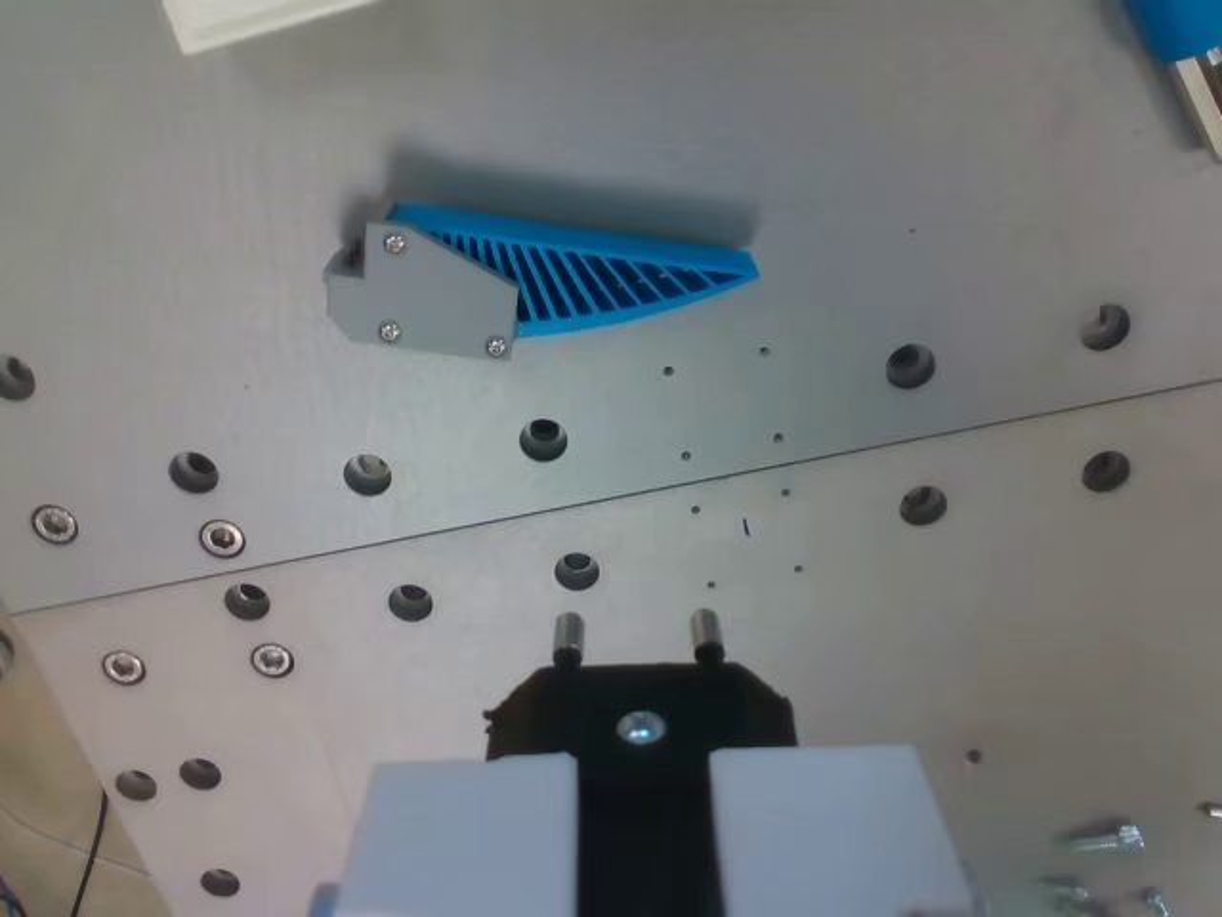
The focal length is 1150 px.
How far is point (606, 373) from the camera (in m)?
0.43
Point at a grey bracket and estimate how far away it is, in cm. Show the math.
Position in the image: (413, 295)
Edges: (324, 276), (515, 301)
Size in the image = √((515 − 324)² + (301 − 276)²) = 193 px
Real size ≈ 6.2 cm
Distance from the camera = focal length × real size / size in the image = 1150 × 6.2 / 193 = 36.9 cm
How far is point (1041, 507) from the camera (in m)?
0.47
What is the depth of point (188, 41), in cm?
33.3
